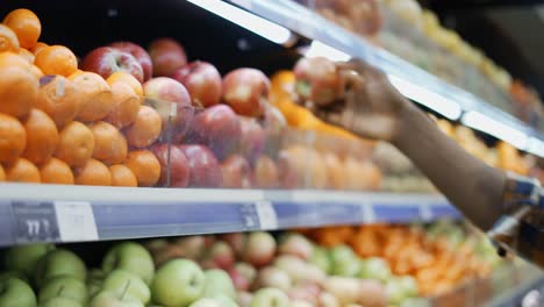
<question>Check whether the width of the price tag at (x=35, y=222) is under 0.13 metres.</question>
<answer>Yes</answer>
<question>Is the orange at (x=40, y=136) or is the red apple at (x=112, y=63) the farther one from the camera?</question>
<answer>The red apple</answer>
<question>which is deeper the price tag at (x=35, y=222) or the green apple at (x=59, y=266)</question>
<answer>The green apple</answer>
